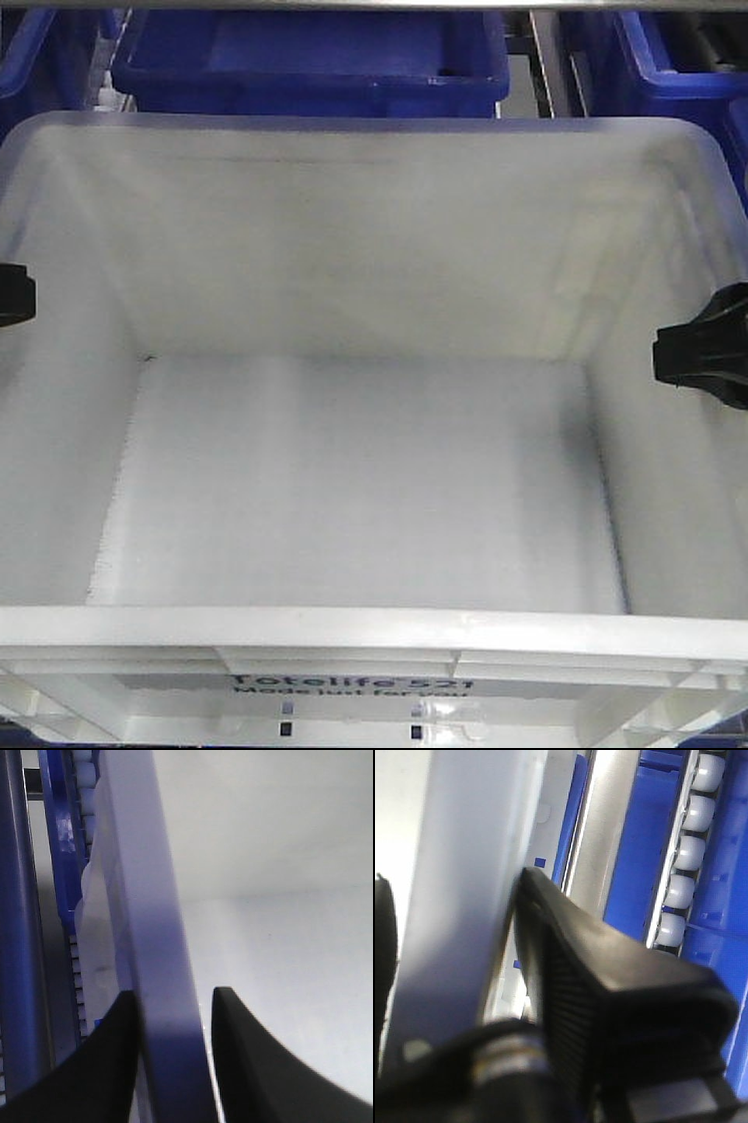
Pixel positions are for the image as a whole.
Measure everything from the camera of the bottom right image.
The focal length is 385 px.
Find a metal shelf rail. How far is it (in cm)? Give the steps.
Position in the image: (599, 836)
Edges: (580, 825), (620, 834)
Size in pixels = sqrt((620 - 580)^2 + (834 - 825)^2) = 41 px
Actual size ≈ 2.9 cm
Depth = focal length * actual size / size in pixels = 385 * 2.9 / 41 = 27.2 cm
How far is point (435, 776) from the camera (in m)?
0.088
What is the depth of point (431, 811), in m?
0.092
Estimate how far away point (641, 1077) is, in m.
0.061
